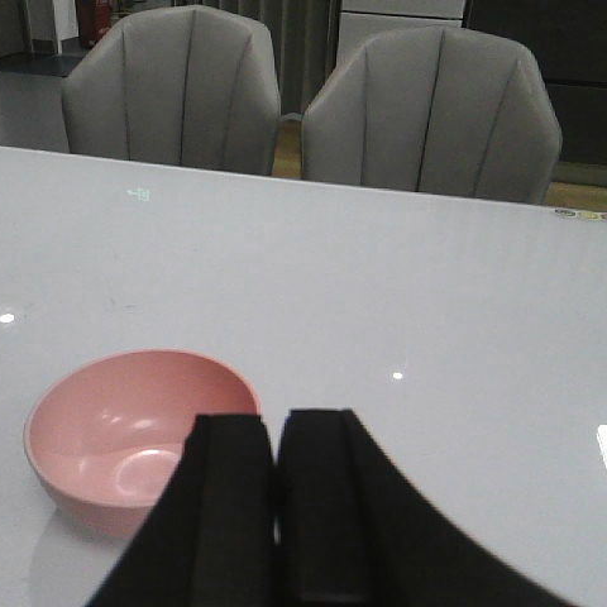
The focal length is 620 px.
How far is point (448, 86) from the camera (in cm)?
122.9
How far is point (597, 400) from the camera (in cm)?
48.4
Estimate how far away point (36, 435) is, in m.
0.359
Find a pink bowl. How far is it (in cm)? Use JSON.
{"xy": [113, 423], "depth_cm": 41.2}
